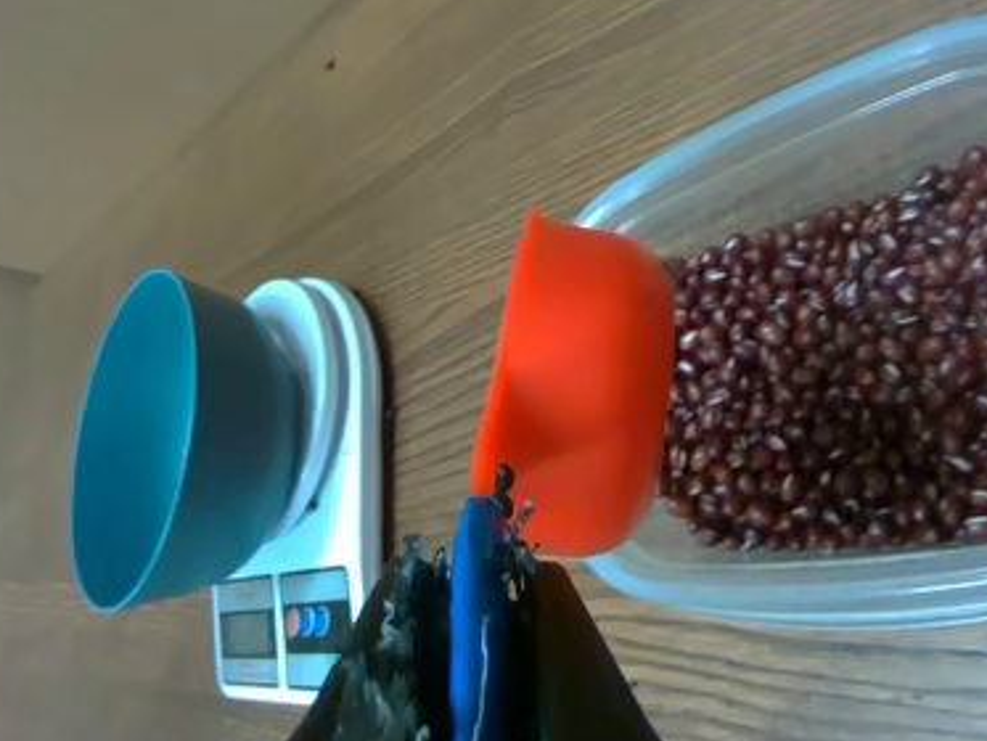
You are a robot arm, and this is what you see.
Does the scoop at (x=588, y=379) appear on the left or right relative to the tool tip? right
How far ahead, along the approach direction, is the scoop at (x=588, y=379) from the gripper fingers? ~54 millimetres
